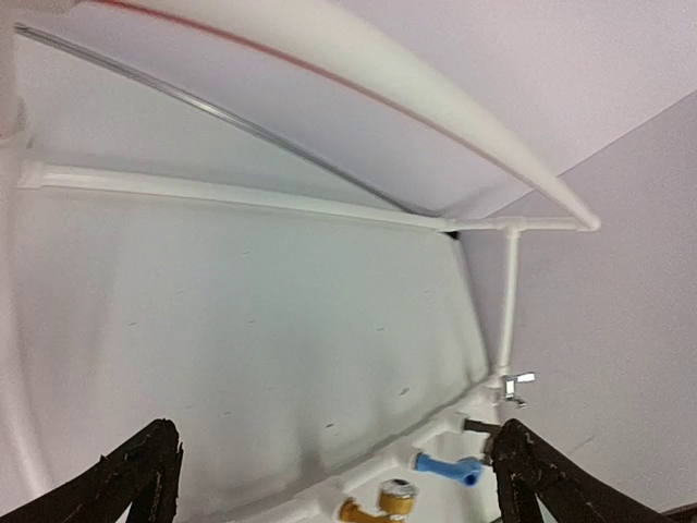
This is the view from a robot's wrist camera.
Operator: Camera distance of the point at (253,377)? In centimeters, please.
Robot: 42.1 cm
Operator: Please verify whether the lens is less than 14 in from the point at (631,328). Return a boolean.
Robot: false
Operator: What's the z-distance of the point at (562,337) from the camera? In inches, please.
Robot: 28.6 in
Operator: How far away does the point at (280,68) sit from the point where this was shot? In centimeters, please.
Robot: 55.4 cm
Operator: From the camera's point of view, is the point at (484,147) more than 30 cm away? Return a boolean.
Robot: false
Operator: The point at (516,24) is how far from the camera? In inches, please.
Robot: 19.2 in
